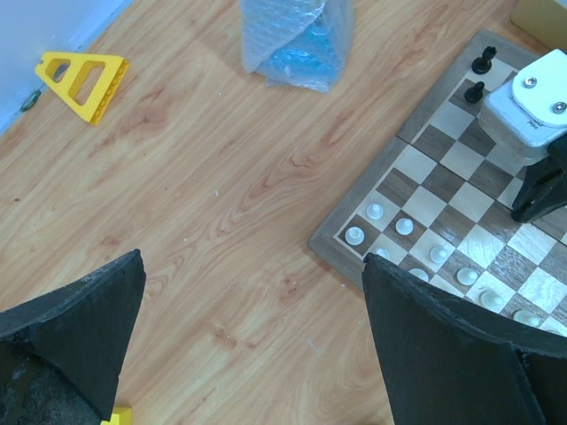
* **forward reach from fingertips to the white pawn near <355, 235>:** 14 cm
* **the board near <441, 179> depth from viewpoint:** 37 cm
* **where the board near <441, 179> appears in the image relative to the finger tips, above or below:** above
